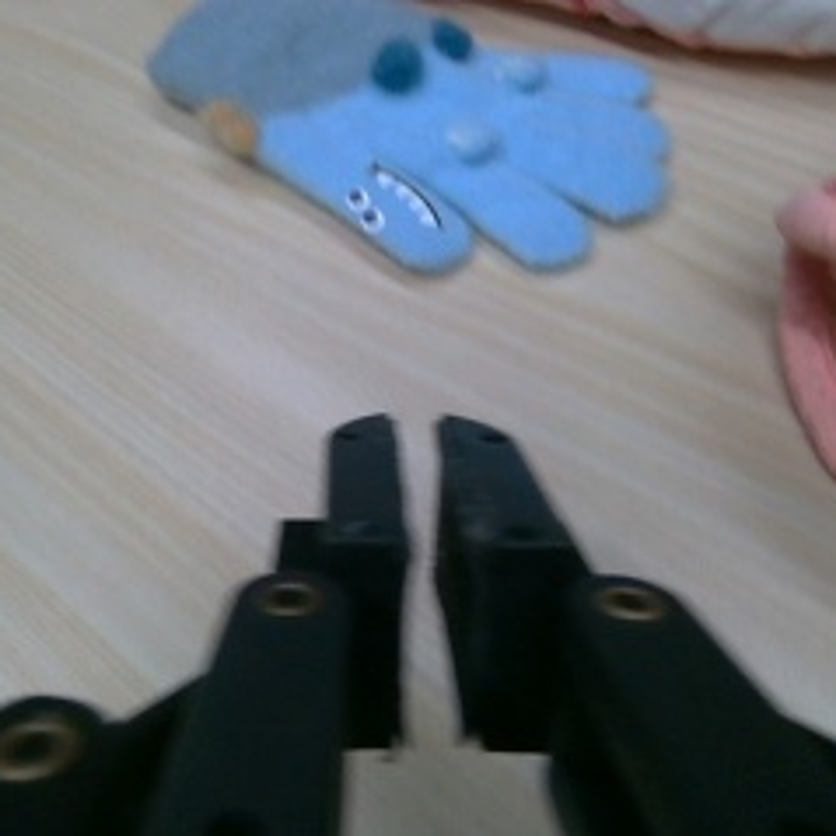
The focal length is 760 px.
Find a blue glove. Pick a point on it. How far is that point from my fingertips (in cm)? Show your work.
Where the fingertips would meet: pixel (397, 477), depth: about 11.2 cm
Blue glove: pixel (445, 138), depth: about 19.6 cm
Ahead = object depth - fingertip depth = 19.6 - 11.2 = 8.4 cm
Right of the fingertips: about 1.9 cm
Down from the fingertips: about -8.2 cm
Total distance = sqrt(ahead^2 + right^2 + down^2) = sqrt(8.4^2 + 1.9^2 + (-8.2)^2) = 11.9 cm
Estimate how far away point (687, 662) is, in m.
0.061
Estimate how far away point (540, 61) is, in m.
0.207
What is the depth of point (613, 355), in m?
0.165
